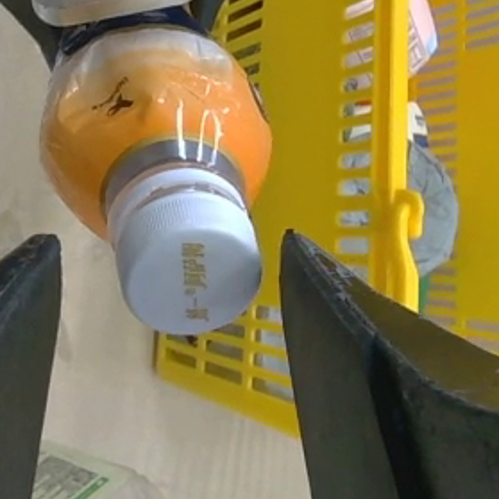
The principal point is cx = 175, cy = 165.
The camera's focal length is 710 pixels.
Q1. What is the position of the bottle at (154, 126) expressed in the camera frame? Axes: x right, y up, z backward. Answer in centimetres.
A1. -0.5, 0.9, -16.6

